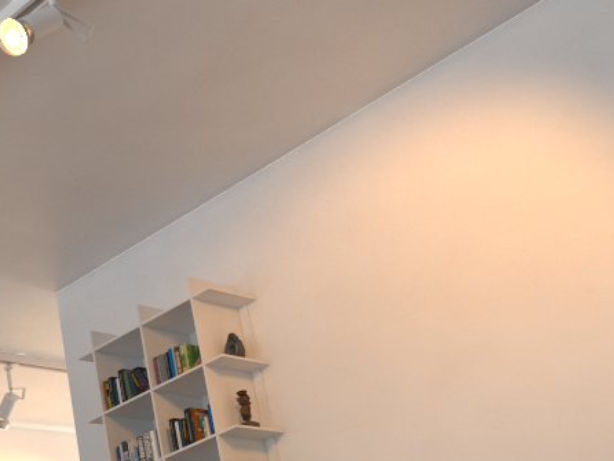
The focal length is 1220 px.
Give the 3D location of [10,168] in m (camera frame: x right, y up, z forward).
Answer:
(-0.91, 0.19, 3.70)

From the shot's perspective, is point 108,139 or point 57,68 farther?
point 108,139

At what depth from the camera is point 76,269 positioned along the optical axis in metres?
4.47

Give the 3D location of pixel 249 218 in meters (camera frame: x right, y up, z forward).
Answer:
(-0.19, 0.04, 4.06)

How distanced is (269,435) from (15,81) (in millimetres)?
1338

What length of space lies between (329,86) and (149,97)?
55 centimetres

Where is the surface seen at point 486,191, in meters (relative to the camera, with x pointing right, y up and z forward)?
(0.51, 0.11, 3.50)

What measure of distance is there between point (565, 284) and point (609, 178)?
301mm

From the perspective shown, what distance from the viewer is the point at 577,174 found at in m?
3.34

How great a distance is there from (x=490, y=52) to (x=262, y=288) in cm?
104

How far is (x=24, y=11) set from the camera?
3.01 metres

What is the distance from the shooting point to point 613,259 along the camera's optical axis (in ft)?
10.6

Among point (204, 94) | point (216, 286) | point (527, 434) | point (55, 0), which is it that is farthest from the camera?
point (216, 286)

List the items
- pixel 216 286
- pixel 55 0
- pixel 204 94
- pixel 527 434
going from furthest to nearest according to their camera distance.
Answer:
pixel 216 286, pixel 204 94, pixel 527 434, pixel 55 0

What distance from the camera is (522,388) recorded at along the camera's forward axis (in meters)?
3.31

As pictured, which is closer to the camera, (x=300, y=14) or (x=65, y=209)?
(x=300, y=14)

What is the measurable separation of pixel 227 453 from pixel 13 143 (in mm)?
1131

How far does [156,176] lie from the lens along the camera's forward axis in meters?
3.96

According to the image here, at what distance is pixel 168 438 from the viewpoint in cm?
384

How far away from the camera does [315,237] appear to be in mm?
3865

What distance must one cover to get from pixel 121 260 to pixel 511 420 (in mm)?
1710

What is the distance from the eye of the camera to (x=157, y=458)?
3.83 meters

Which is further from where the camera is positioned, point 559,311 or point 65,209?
point 65,209
